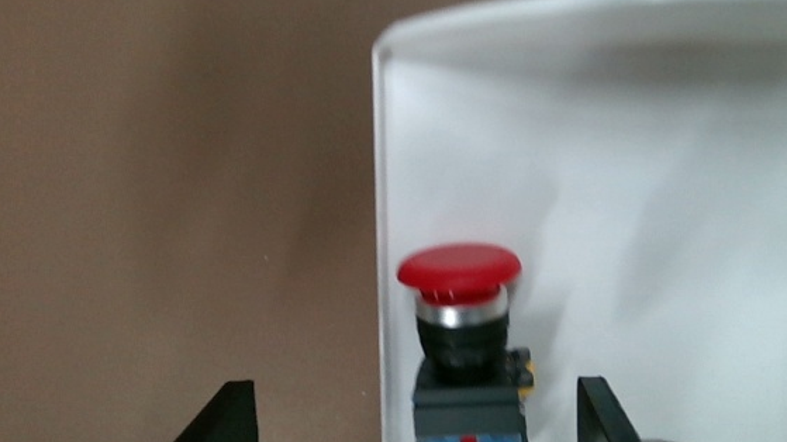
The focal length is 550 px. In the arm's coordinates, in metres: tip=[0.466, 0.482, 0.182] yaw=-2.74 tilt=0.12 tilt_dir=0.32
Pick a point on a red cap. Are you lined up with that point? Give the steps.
Red cap: at (454, 272)
Spot straight below the gripper: (440, 321)
Error right in the image: about 0.005 m
Error up in the image: about 0.020 m
Image right, in the arm's axes = (cos(yaw), sin(yaw)) = (cos(-2.74), sin(-2.74)) = (-0.920, -0.391)
Image up, in the arm's axes = (-sin(yaw), cos(yaw)) = (0.391, -0.920)
Move = error right * image right + error up * image up = 0.005 * (-0.920, -0.391) + 0.020 * (0.391, -0.920) = (0.003, -0.020) m
Target = tip + move = (0.466, 0.482) + (0.003, -0.020) = (0.469, 0.462) m
Distance to move = sqrt(0.003^2 + (-0.020)^2) = 0.02022 m
Lined up (within 0.02 m)? 0.02022 >= 0.02, so no
